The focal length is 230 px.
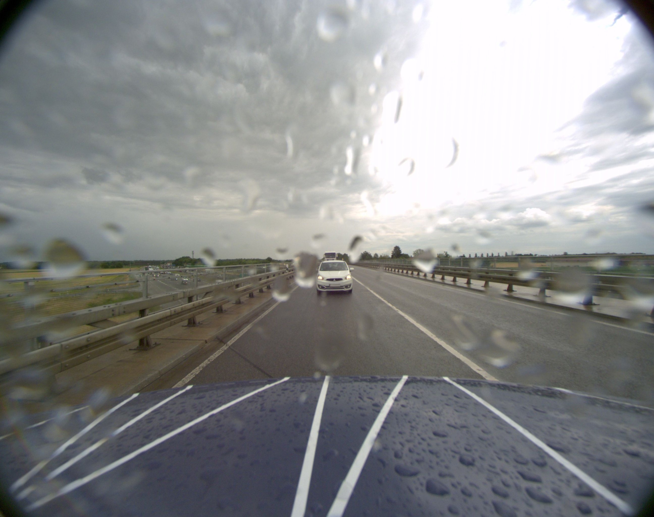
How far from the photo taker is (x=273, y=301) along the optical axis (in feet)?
30.8

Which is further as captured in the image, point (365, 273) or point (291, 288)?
point (365, 273)

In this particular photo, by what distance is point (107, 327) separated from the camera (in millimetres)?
3201

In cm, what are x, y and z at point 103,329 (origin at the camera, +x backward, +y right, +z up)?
(-315, -308, -94)

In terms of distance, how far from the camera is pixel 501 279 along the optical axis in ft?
29.2

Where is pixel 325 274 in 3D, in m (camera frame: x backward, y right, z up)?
(-10.55, -0.12, -0.60)

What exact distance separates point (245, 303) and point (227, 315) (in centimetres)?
176

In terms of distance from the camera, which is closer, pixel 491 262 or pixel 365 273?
pixel 491 262

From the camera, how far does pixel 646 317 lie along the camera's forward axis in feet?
17.5

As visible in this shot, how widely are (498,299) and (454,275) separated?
3971 mm

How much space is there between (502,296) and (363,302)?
5.11 meters

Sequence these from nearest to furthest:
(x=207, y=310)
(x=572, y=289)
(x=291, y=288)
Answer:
(x=207, y=310), (x=572, y=289), (x=291, y=288)

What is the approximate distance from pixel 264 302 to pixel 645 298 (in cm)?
1005

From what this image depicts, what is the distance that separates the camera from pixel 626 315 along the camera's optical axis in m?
5.52

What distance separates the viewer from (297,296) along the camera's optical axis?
1034cm

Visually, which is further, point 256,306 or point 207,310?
point 256,306

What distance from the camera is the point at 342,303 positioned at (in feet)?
28.0

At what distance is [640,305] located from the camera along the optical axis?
4948 mm

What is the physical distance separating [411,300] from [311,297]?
4.18 metres

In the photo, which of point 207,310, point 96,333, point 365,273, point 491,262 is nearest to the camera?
point 96,333

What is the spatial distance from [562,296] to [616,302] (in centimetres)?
124

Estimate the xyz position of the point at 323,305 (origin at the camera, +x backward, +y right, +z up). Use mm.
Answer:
(-8249, -161, -1606)

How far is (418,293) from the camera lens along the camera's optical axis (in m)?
10.2
